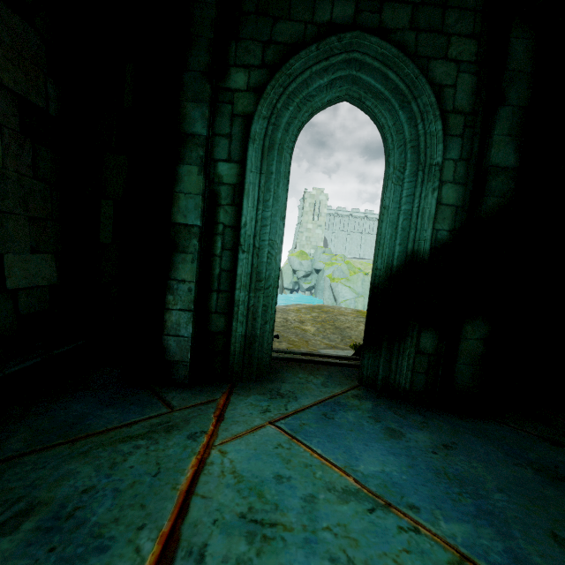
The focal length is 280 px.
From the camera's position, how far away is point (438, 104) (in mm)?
3338

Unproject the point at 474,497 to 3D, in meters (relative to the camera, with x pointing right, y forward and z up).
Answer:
(1.48, 2.18, -1.66)

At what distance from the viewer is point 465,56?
3320mm

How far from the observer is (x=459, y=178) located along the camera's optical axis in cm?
344

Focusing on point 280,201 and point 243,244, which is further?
point 280,201

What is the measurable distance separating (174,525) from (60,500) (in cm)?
77

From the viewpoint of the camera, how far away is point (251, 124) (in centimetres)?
338

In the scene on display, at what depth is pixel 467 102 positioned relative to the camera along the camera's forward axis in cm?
337

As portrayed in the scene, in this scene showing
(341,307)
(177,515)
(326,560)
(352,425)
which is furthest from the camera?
(341,307)

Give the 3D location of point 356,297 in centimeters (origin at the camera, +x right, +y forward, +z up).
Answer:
(957, 3669, -189)

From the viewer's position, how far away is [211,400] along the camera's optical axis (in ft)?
10.5

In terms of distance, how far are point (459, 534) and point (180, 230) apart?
11.9 ft

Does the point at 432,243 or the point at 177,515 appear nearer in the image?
the point at 177,515

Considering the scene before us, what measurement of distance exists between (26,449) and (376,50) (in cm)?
520

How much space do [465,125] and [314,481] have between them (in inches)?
162

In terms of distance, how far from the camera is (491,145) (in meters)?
3.35

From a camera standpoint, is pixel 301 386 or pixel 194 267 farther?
pixel 301 386

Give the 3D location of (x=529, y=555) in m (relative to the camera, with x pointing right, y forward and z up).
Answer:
(1.53, 1.76, -1.70)

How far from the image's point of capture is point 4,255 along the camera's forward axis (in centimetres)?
322

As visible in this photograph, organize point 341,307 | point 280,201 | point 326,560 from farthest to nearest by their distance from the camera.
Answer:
1. point 341,307
2. point 280,201
3. point 326,560

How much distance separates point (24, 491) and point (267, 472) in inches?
63.4

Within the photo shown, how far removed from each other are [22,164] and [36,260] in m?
1.17

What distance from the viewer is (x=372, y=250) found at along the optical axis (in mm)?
70938
